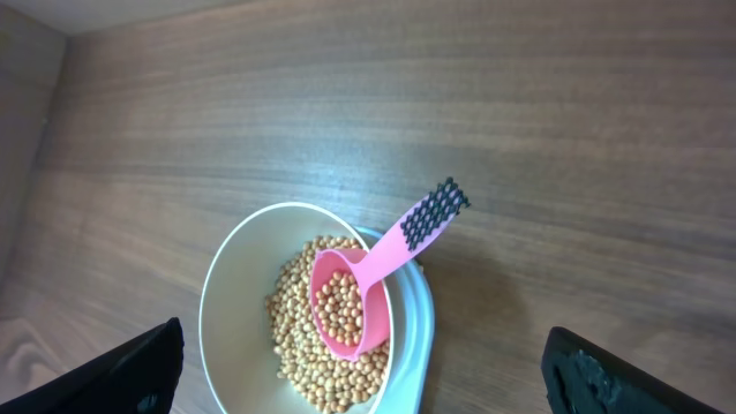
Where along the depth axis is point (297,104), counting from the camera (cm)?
41.7 cm
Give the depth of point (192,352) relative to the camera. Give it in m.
0.438 m
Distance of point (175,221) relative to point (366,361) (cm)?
35.0 cm
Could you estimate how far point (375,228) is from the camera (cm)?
34.5 cm
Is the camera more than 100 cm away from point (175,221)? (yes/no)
no
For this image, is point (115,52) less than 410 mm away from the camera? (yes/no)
no
